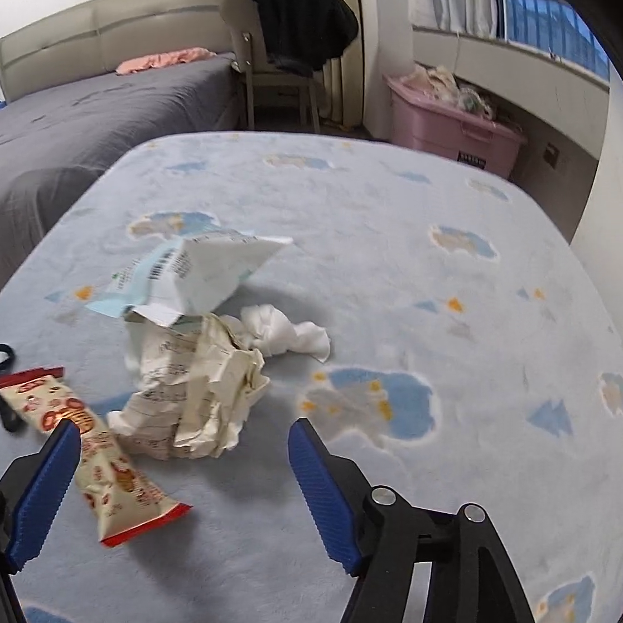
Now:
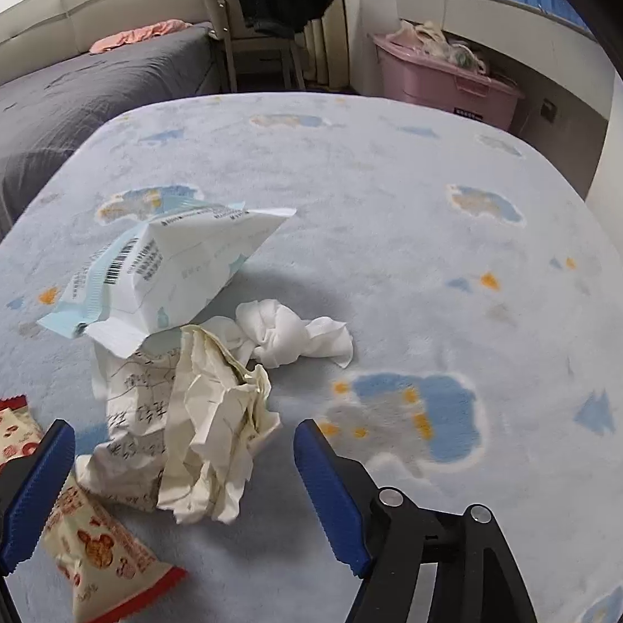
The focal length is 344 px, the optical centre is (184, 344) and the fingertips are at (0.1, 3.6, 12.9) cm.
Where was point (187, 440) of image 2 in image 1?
[201, 389]
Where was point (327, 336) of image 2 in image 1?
[310, 335]
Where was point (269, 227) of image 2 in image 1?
[272, 251]
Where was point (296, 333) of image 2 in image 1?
[286, 330]
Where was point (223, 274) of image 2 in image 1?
[233, 283]
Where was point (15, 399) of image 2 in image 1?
[55, 370]
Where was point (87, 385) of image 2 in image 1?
[117, 363]
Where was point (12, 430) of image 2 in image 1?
[55, 389]
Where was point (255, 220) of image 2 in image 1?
[261, 244]
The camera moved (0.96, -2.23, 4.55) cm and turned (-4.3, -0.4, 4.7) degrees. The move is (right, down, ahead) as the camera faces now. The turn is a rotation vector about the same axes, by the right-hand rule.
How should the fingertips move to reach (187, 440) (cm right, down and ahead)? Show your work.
In image 1: (201, 389)
Lens distortion: small
Corrected for the turn = (201, 389) rotated by (4.3, 0.4, -4.7) degrees = (206, 361)
Parallax in y = 361 - 440 = -79 px
Pixels from centre = 361 - 344 = 17 px
Depth = (focal length * move down - pixels from centre * move ahead) / parallax = (344 * (-2.23) - 17 * 4.55) / (-79) = (-767.12 - 77.35) / (-79) = -844.47 / (-79) = 10.7 cm
Right of the camera = (x - centre x) * depth / focal length = (187 - 184) * 10.7 / 344 = 0.1 cm
Down from the camera = (y - centre y) * depth / focal length = (440 - 344) * 10.7 / 344 = 3.0 cm
From the fingertips = (right, down, depth) - fingertips = (0.1, 3.0, 10.7) - (0.1, 3.6, 12.9) = (0.0, -0.6, -2.2) cm
Between the fingers? maybe
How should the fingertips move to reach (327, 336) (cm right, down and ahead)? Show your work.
In image 1: (310, 335)
Lens distortion: small
Corrected for the turn = (310, 335) rotated by (4.3, 0.4, -4.7) degrees = (311, 299)
Parallax in y = 299 - 336 = -37 px
Pixels from centre = 299 - 344 = -45 px
Depth = (focal length * move down - pixels from centre * move ahead) / parallax = (344 * (-2.23) - (-45) * 4.55) / (-37) = (-767.12 - (-204.75)) / (-37) = -562.37 / (-37) = 15.2 cm
Right of the camera ≈ 6.7 cm
Down from the camera ≈ -0.4 cm
From the fingertips = (right, down, depth) - fingertips = (6.7, -0.4, 15.2) - (0.1, 3.6, 12.9) = (6.6, -4.0, 2.3) cm
Between the fingers? no
